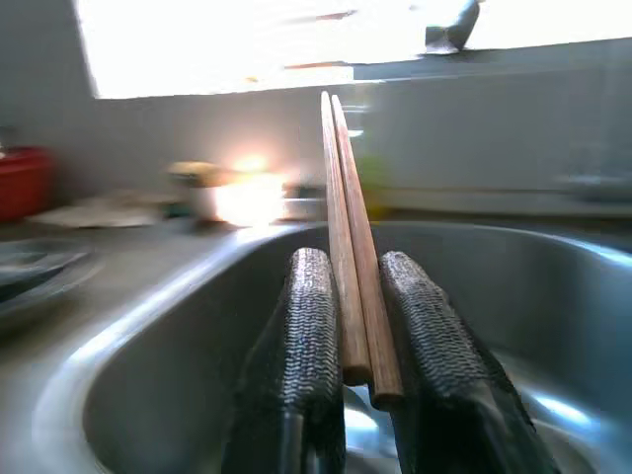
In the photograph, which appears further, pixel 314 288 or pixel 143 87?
pixel 143 87

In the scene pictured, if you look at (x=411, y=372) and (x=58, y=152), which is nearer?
(x=411, y=372)

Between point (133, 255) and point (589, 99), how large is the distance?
0.580 meters

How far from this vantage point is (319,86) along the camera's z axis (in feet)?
1.954

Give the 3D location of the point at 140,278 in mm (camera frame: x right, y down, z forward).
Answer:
(-176, 47, 395)

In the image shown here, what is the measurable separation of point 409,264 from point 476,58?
58.8 centimetres

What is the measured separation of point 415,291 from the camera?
2.99 inches

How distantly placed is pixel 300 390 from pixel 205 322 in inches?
13.70

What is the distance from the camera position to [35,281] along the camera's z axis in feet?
0.978

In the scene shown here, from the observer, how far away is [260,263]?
48.3cm

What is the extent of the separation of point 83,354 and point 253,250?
0.230 m

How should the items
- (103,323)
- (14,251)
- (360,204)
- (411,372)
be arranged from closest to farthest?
(411,372) < (360,204) < (103,323) < (14,251)

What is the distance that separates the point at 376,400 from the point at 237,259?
0.389 metres

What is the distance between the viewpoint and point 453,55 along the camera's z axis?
0.584 meters

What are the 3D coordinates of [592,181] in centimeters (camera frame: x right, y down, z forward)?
(29.5, -5.4, 42.7)

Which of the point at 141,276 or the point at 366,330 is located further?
the point at 141,276

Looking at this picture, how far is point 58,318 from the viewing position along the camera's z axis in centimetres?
32.1

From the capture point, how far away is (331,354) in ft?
0.207

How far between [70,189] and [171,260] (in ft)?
1.776

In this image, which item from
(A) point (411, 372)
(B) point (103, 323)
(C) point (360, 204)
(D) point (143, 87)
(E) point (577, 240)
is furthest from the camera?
(D) point (143, 87)

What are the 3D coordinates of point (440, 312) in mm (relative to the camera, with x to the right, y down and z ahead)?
(21, 14, 69)

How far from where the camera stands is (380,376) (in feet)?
0.229

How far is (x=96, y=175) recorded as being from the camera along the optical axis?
2.644 ft
